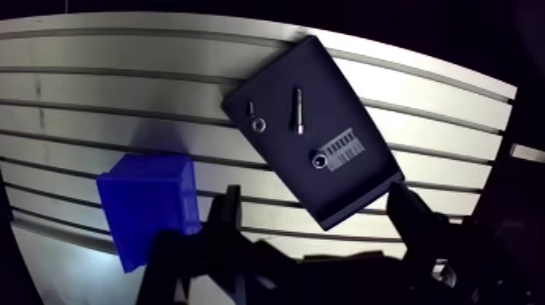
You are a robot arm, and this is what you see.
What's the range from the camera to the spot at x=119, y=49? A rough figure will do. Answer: Around 33 cm.
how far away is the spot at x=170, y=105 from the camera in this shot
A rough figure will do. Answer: Around 35 cm.
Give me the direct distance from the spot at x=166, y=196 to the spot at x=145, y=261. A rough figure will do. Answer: Around 11 cm.
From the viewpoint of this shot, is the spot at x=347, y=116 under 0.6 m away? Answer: Yep.
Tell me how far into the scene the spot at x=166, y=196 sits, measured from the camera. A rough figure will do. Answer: Around 41 cm.
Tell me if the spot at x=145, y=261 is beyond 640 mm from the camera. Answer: Nope.
